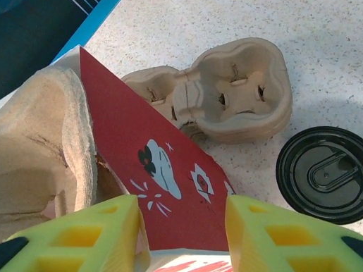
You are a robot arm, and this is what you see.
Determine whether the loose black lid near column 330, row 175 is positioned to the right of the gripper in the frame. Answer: yes
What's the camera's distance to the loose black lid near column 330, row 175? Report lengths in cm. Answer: 26.5
